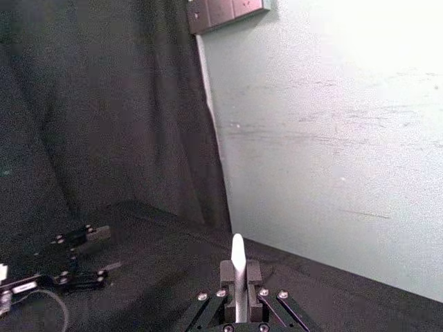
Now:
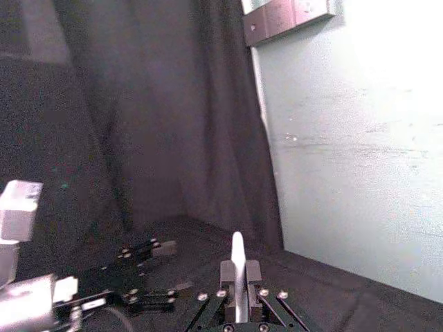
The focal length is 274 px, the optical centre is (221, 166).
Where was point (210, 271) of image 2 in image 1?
[149, 252]
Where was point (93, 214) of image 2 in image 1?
[34, 202]
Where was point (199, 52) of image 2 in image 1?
[142, 37]
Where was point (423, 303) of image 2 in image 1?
[320, 269]
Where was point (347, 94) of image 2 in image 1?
[281, 85]
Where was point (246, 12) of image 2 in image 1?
[189, 0]
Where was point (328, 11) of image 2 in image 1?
[263, 6]
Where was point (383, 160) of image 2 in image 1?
[312, 146]
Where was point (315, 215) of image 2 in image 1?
[257, 197]
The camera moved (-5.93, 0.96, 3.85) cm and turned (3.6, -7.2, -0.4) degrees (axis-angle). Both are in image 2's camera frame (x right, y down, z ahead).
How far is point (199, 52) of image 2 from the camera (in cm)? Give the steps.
Match in image 1: (142, 37)
Lens distortion: small
Corrected for the turn = (142, 37) rotated by (-3.6, 7.2, 0.4) degrees = (181, 60)
Parallax in x = 181 − 199 = -18 px
Pixels from centre = 181 − 221 = -40 px
Depth = (focal length × move right − pixels from centre × move ahead) ÷ parallax = (274 × (-5.93) − (-40) × 3.85) ÷ (-18) = (-1624.82 − (-154)) ÷ (-18) = -1470.82 ÷ (-18) = 81.7 cm
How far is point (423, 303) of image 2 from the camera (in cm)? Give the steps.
Match in image 1: (320, 269)
Lens distortion: small
Corrected for the turn = (320, 269) rotated by (-3.6, 7.2, 0.4) degrees = (364, 297)
Parallax in x = 364 − 423 = -59 px
Pixels from centre = 364 − 221 = 143 px
Depth = (focal length × move right − pixels from centre × move ahead) ÷ parallax = (274 × (-5.93) − 143 × 3.85) ÷ (-59) = (-1624.82 − 550.55) ÷ (-59) = -2175.37 ÷ (-59) = 36.9 cm
